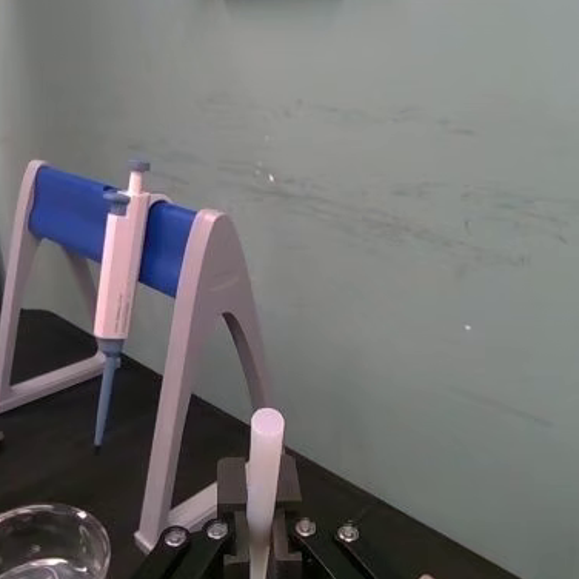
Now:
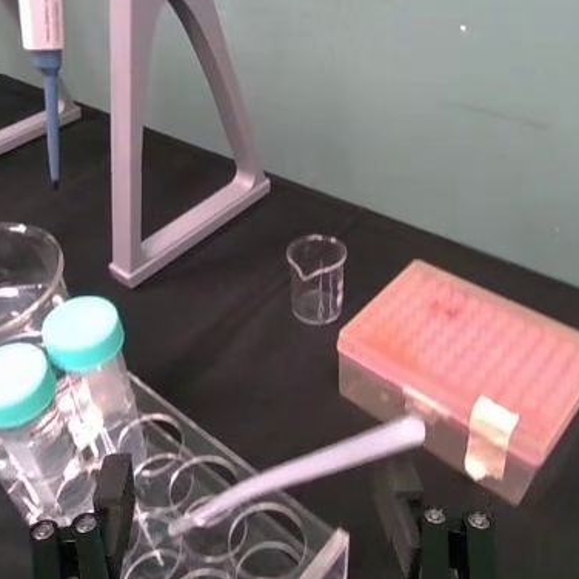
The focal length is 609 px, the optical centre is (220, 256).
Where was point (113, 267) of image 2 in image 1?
[138, 536]
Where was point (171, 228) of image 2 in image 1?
[196, 500]
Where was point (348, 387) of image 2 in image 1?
out of view
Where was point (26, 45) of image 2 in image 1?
[97, 332]
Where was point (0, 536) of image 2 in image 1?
out of view
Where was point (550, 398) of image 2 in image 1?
out of view
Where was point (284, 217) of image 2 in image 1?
[301, 499]
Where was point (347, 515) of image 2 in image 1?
out of view
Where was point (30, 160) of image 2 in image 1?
[70, 407]
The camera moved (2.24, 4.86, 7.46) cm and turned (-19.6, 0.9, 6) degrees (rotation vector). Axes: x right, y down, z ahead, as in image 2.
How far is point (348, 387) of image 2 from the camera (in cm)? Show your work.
Match in image 1: out of view, so can't triangulate
Depth by eye ≈ 35.8 cm
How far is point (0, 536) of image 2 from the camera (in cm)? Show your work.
Match in image 1: out of view, so can't triangulate
Depth by eye ≈ 31.7 cm
